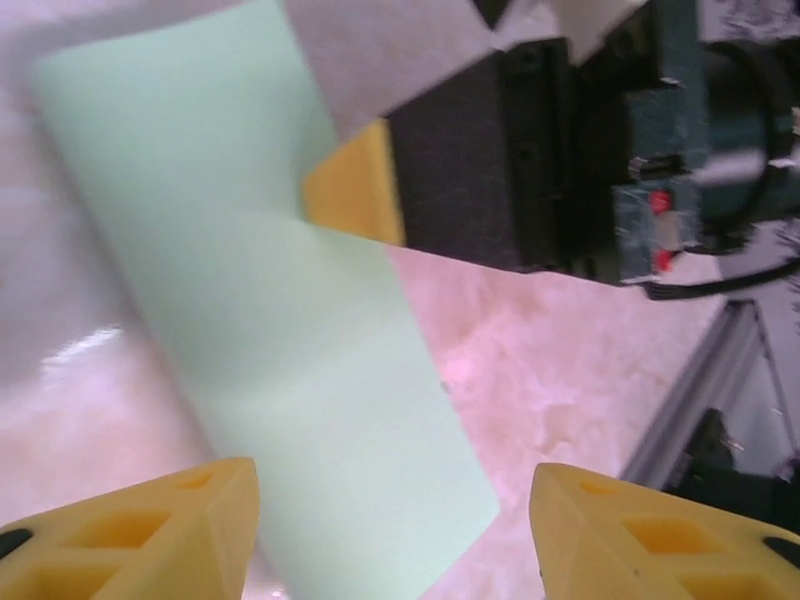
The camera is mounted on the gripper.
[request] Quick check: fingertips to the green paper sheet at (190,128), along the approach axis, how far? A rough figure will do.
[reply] 4 inches.
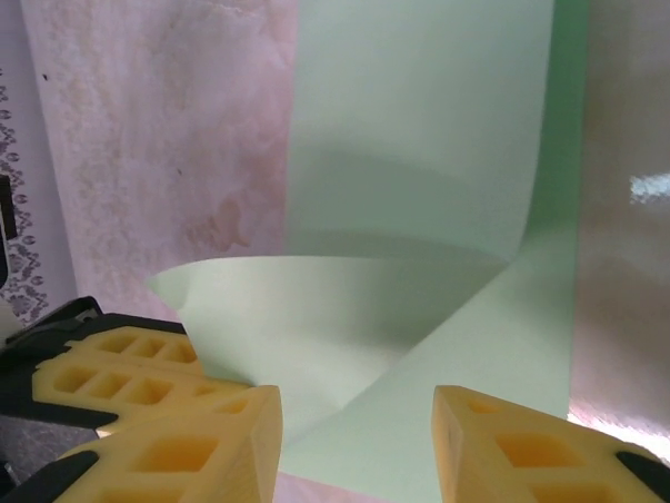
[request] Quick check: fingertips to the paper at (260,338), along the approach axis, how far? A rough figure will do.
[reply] 1 inch.
